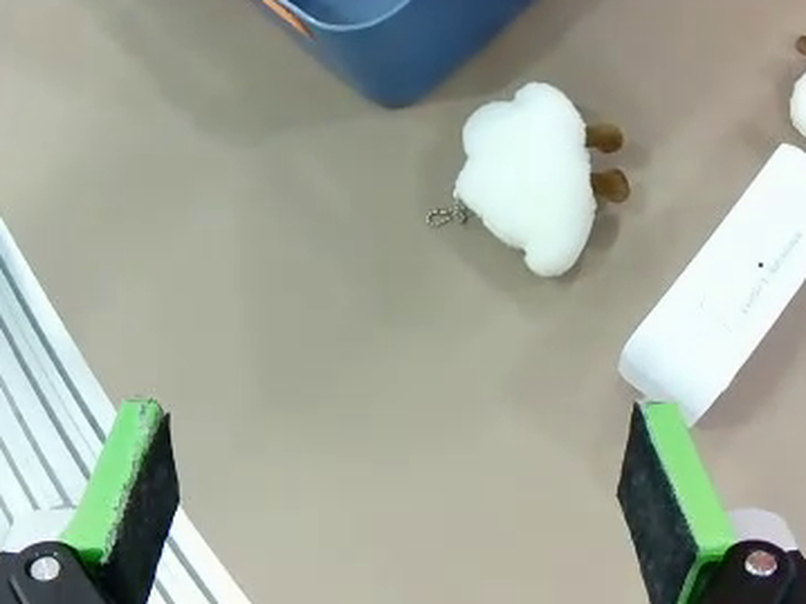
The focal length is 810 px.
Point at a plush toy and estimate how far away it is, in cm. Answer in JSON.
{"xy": [530, 182], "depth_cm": 41.8}
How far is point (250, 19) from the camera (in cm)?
57.5
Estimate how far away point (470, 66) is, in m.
0.508
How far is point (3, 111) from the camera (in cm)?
61.2
